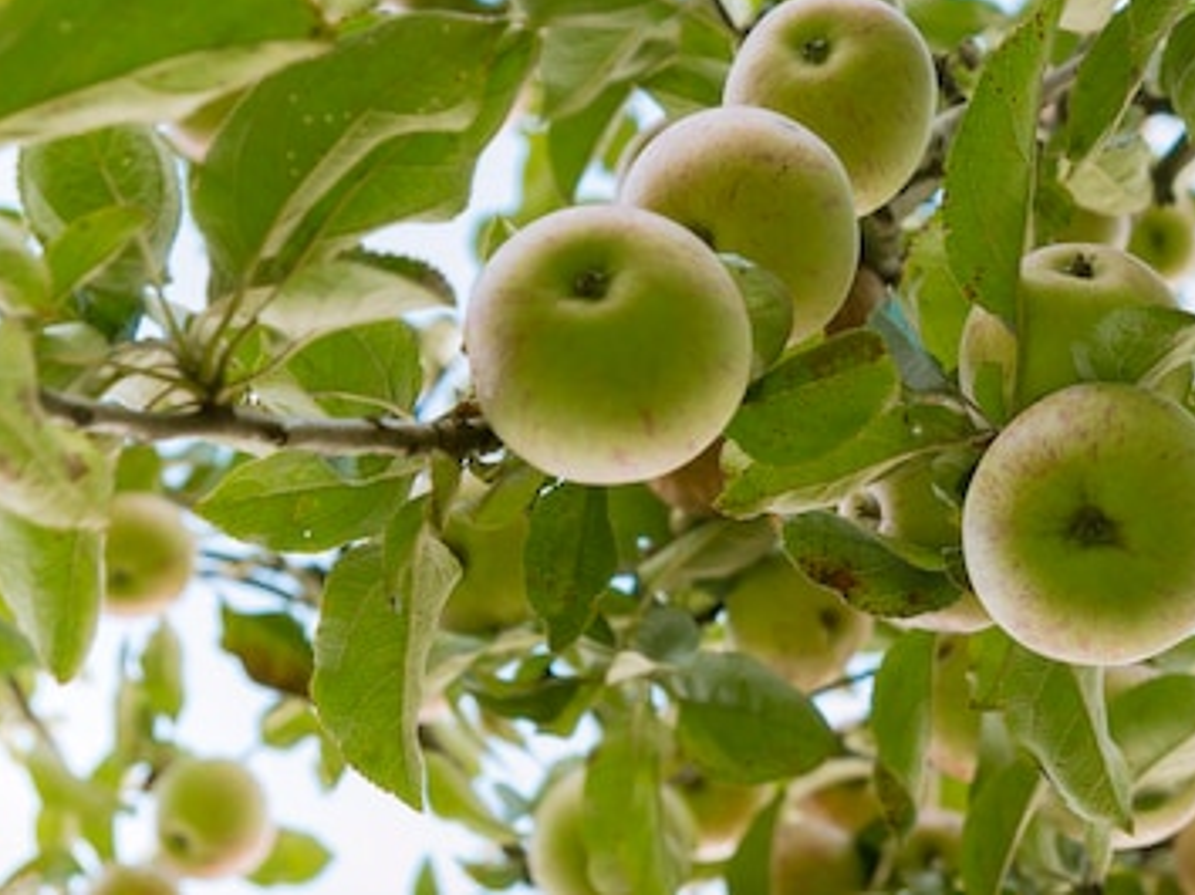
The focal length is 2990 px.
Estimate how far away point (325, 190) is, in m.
0.69
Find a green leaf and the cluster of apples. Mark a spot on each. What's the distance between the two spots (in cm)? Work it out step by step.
Green leaf: pixel (356, 140), depth ≈ 68.2 cm
Cluster of apples: pixel (703, 248), depth ≈ 67.9 cm
Offset in the image plane ≈ 8.3 cm
Depth offset = 68.2 - 67.9 = 0.3 cm
Straight-line distance = √(offset in the image plane² + depth offset²) = √(8.3² + 0.3²) = 8.3 cm
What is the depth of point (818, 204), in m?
0.72
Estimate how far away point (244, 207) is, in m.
0.69
